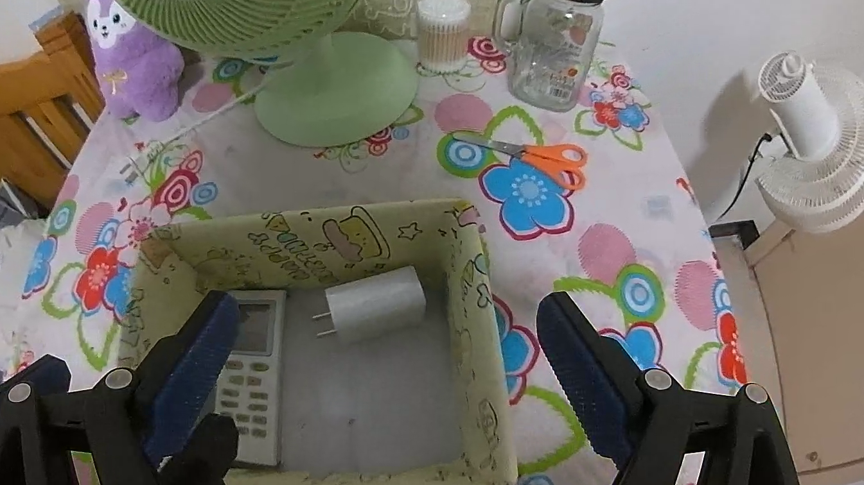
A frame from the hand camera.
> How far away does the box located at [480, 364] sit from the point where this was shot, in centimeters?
16.4 cm
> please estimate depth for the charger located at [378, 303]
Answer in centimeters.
22.2 cm
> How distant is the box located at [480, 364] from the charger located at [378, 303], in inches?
3.0 in
